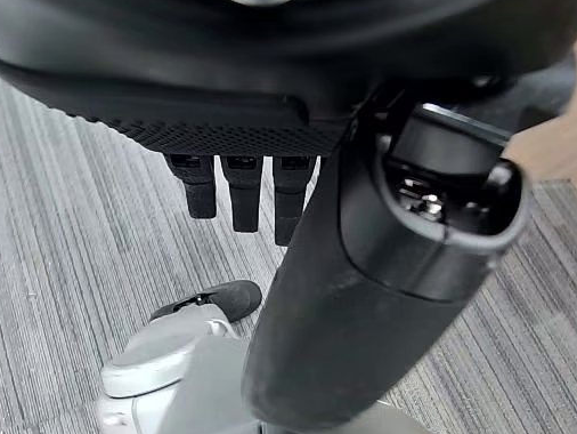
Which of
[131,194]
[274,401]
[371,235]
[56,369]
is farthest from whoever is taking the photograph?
[131,194]

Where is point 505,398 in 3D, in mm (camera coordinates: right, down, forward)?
(381, 318, 621)

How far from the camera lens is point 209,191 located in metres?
0.16

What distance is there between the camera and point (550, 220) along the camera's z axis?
767 millimetres

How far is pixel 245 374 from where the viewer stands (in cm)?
10.1

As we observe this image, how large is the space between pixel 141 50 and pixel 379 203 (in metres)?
0.04

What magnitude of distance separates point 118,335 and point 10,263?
227 millimetres

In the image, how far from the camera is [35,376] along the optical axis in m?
0.53

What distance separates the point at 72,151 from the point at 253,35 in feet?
2.45

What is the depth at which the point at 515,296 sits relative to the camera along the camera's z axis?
0.69 metres

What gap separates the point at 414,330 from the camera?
0.06 metres

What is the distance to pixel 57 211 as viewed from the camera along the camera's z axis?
618 mm

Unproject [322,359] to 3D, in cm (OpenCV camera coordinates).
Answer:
(0.7, 3.0, 7.4)

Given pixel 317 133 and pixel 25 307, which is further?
pixel 25 307

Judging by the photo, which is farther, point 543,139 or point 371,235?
point 543,139

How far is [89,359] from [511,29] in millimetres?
663

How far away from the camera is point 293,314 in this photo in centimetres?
7.5

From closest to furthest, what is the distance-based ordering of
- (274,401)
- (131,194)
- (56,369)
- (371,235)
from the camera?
(371,235) < (274,401) < (56,369) < (131,194)

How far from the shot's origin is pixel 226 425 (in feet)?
0.48

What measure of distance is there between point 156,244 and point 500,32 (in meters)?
0.64

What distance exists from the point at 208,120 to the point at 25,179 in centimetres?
74.2

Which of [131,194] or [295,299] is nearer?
[295,299]

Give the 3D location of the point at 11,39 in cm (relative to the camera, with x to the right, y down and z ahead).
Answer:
(-3.8, -2.4, 4.6)
